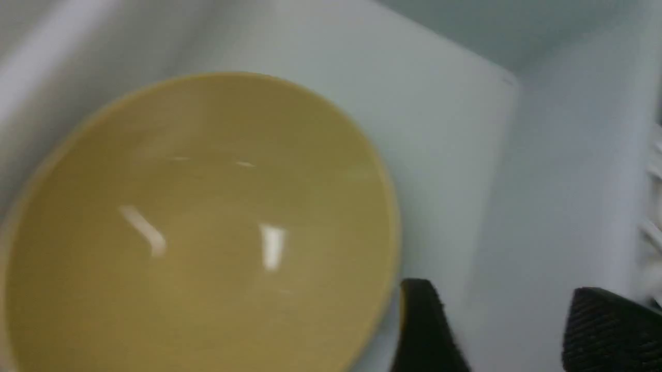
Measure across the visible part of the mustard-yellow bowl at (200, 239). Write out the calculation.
True size ≈ 22.2 cm
Opposite edges: (8, 222), (398, 222)
Size in the image = 398 - 8 = 390 px
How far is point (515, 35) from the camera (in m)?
0.463
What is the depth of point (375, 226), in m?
0.314
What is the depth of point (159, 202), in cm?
32.2
